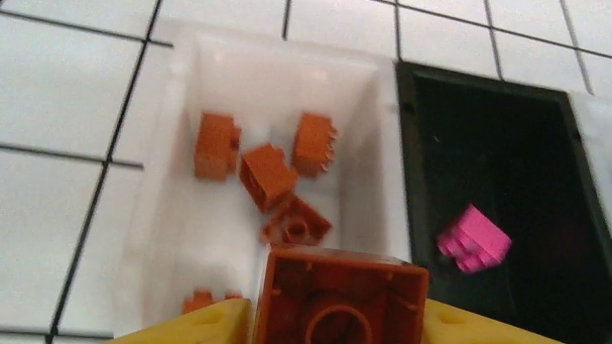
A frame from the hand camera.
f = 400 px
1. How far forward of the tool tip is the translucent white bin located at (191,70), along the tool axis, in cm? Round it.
roughly 14 cm
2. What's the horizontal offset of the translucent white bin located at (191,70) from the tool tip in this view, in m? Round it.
left by 0.07 m
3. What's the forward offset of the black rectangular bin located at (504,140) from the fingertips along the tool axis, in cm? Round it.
roughly 20 cm
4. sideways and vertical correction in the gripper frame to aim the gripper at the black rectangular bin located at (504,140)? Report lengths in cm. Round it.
right by 13 cm / down by 3 cm
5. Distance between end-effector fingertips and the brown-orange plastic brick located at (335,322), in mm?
roughly 8 mm
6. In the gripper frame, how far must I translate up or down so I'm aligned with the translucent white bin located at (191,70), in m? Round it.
up by 0.03 m
